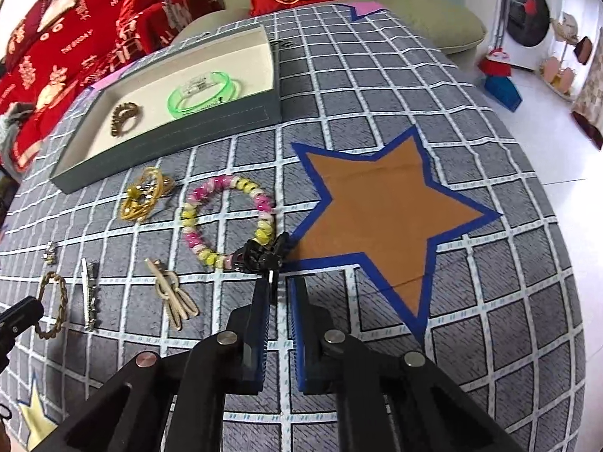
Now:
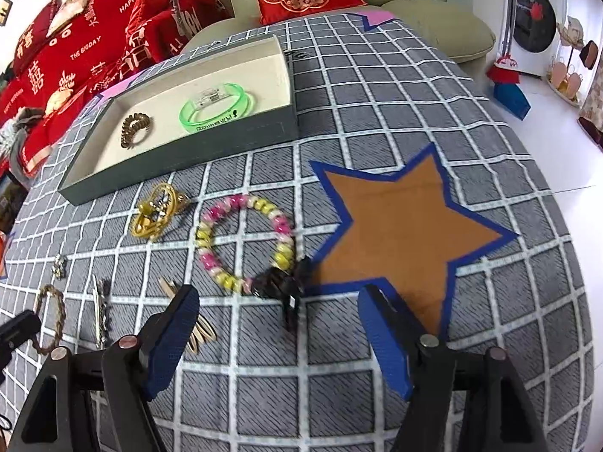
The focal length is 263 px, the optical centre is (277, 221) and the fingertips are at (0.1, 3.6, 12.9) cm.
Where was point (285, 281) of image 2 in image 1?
[264, 256]
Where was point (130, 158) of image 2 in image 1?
[119, 144]
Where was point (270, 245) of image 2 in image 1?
[251, 223]
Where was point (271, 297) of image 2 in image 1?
[252, 272]
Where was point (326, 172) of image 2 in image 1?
[307, 153]
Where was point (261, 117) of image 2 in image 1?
[244, 101]
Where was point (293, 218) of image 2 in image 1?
[274, 196]
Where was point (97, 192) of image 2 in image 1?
[87, 179]
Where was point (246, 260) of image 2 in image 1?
[228, 237]
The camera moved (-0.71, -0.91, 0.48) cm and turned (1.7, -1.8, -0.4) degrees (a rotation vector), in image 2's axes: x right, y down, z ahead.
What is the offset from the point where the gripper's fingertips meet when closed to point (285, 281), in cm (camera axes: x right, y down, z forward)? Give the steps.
Same point in image 1: (264, 256)
Lens distortion: too large to triangulate
Depth ≈ 14.1 cm
Right of the camera = (x - centre x) * depth / focal length = (285 - 277) * 14.1 / 263 = 0.4 cm
Down from the camera = (y - centre y) * depth / focal length = (281 - 221) * 14.1 / 263 = 3.2 cm
From the fingertips = (right, down, depth) - fingertips = (0.4, 3.2, 14.1) - (0.1, 3.6, 12.9) = (0.3, -0.4, 1.2) cm
Between the fingers? maybe
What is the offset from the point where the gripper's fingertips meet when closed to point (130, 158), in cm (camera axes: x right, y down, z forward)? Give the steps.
Same point in image 1: (119, 144)
Lens distortion: too large to triangulate
Depth ≈ 21.0 cm
Right of the camera ≈ -13.5 cm
Down from the camera ≈ -5.8 cm
From the fingertips = (right, down, depth) - fingertips = (-13.5, -5.8, 21.0) - (0.1, 3.6, 12.9) = (-13.6, -9.4, 8.1) cm
Between the fingers? no
